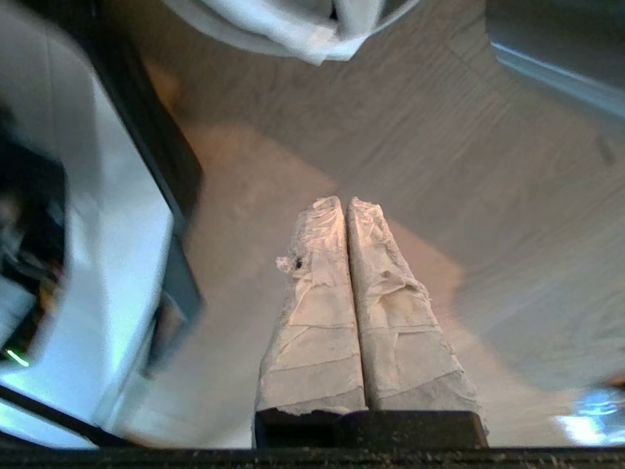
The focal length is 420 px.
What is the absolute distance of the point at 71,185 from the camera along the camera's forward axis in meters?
0.366

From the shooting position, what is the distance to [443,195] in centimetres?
64.8

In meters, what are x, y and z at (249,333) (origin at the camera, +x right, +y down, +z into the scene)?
(-0.128, 0.198, 0.836)

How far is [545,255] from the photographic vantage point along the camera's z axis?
716 mm

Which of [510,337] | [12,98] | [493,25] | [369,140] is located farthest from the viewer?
[510,337]

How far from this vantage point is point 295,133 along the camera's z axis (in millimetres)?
590

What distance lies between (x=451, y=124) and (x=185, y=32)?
0.364m

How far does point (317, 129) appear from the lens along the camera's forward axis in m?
0.588

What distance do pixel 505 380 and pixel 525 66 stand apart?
716 millimetres

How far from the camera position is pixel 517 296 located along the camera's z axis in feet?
2.529

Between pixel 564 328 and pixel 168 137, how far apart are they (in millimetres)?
801

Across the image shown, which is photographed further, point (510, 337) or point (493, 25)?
point (510, 337)

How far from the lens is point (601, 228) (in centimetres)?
68.2

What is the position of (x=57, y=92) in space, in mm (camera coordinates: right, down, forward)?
(-193, -107, 314)

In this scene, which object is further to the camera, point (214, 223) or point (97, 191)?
point (214, 223)

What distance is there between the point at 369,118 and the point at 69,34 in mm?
374

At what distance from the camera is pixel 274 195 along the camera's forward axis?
0.650 meters

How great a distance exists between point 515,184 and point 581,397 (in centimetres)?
64.9

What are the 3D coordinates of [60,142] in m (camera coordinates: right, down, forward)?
(-0.206, -0.075, 0.339)

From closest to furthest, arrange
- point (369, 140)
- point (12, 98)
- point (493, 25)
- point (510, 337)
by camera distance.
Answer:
point (12, 98), point (493, 25), point (369, 140), point (510, 337)

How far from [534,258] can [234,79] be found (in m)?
0.565

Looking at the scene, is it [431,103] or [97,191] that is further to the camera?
[431,103]

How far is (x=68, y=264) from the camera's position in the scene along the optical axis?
42.3 cm
